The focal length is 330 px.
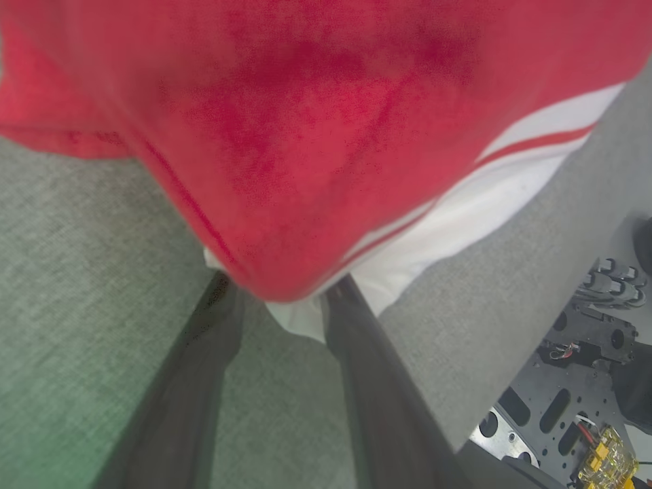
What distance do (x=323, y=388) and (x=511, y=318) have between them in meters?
0.079

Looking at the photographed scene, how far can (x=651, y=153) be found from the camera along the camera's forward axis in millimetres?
162

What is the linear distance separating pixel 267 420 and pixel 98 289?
55 millimetres

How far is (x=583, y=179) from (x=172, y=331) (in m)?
0.161

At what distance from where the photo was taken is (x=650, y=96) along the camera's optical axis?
154 millimetres

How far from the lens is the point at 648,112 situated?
15.5 cm

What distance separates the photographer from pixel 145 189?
7.1 centimetres

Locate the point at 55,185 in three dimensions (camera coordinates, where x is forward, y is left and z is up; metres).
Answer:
(0.063, 0.056, 0.012)

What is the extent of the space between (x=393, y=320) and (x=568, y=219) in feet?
0.297

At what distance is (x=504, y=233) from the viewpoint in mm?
123

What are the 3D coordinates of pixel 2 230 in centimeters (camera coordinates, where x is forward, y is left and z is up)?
(6.0, 6.5, 0.3)

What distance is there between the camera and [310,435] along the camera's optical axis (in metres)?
0.096

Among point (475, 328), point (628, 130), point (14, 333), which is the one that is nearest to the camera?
point (14, 333)

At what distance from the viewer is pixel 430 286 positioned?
110 mm

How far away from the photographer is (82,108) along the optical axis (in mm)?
63

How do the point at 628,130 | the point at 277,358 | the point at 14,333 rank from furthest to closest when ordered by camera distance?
the point at 628,130, the point at 277,358, the point at 14,333

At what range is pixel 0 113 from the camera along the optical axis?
0.190ft

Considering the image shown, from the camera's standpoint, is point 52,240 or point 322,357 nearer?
point 52,240

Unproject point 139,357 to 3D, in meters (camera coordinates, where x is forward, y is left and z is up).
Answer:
(0.073, 0.043, -0.026)

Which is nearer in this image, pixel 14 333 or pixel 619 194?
pixel 14 333

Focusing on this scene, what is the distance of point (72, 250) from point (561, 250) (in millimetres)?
166

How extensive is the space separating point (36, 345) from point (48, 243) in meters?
0.022

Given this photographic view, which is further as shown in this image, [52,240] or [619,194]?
[619,194]
